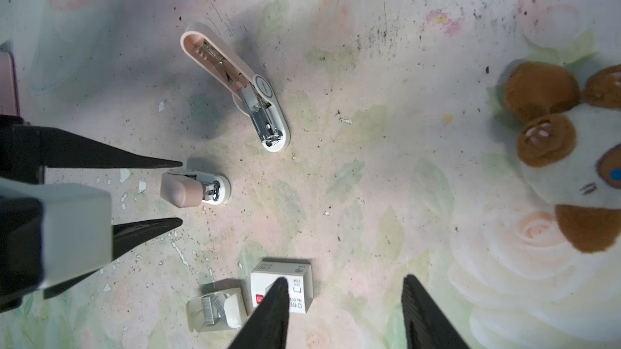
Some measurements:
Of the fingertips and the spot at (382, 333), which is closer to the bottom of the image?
the spot at (382, 333)
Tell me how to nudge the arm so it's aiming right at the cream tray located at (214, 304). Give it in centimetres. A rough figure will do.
left by 13 centimetres; down by 16 centimetres
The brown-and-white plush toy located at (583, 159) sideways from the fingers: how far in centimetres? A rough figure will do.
right by 13 centimetres
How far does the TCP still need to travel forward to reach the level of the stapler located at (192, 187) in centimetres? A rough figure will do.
approximately 12 centimetres
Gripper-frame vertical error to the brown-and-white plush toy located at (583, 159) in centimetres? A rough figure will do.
up by 3 centimetres
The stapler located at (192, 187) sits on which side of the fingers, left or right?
left
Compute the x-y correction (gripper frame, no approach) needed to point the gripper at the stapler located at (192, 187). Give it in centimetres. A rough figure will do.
left by 13 centimetres; down by 3 centimetres
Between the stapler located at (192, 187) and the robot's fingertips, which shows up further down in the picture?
the robot's fingertips
